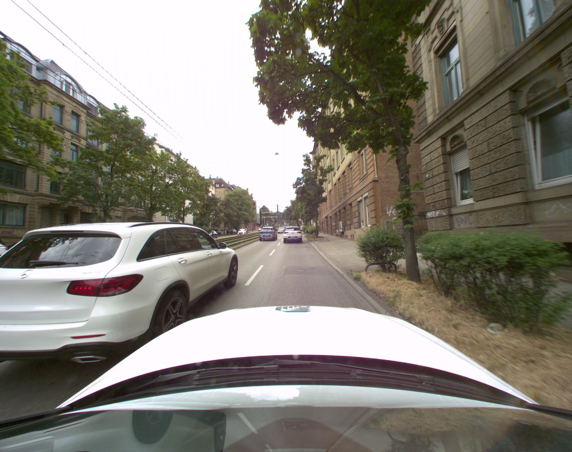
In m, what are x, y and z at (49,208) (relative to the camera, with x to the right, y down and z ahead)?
(-23.28, -1.59, 20.70)

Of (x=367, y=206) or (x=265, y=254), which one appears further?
(x=367, y=206)

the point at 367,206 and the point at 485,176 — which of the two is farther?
the point at 367,206

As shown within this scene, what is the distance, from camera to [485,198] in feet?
19.0

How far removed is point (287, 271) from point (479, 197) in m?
6.02

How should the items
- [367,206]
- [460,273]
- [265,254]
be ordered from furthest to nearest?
[367,206], [265,254], [460,273]

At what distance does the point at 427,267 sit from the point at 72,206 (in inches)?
1217

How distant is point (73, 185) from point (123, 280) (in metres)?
26.0

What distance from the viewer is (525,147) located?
4990 millimetres

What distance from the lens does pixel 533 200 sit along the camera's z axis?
472 cm

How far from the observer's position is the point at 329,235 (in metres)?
28.0

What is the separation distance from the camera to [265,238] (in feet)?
74.4

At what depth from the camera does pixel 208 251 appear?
13.8ft

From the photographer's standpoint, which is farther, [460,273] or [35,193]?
[35,193]

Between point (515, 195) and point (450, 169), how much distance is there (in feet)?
8.44

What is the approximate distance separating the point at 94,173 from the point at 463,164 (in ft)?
95.4

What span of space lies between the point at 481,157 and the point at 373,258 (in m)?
3.95

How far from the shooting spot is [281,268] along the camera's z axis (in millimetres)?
7895

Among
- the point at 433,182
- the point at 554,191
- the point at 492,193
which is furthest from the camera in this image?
the point at 433,182

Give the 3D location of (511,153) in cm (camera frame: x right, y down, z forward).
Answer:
(522, -165, 505)

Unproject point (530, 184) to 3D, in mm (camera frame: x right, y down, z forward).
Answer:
(5505, -917, 4898)

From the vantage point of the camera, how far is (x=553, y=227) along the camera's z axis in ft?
14.0

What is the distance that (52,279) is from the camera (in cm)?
162
